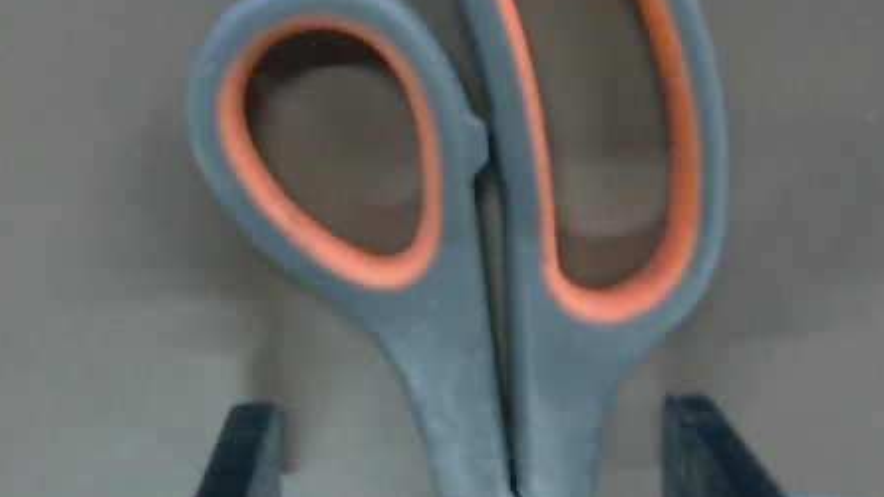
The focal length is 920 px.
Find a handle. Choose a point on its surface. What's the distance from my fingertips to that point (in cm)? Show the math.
Where the fingertips would meet: at (468, 444), depth: about 16.0 cm
Handle: at (579, 336), depth: about 14.1 cm
Forward = object depth - fingertip depth = 14.1 - 16.0 = -1.9 cm
Right of the fingertips: about 1.5 cm
Down from the fingertips: about -2.4 cm
Straight-line distance = sqrt(forward^2 + right^2 + down^2) = sqrt((-1.9)^2 + 1.5^2 + (-2.4)^2) = 3.4 cm
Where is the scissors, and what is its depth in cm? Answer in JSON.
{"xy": [517, 486], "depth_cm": 14.6}
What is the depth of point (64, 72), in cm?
14.6
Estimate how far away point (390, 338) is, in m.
0.14
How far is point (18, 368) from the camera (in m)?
0.15
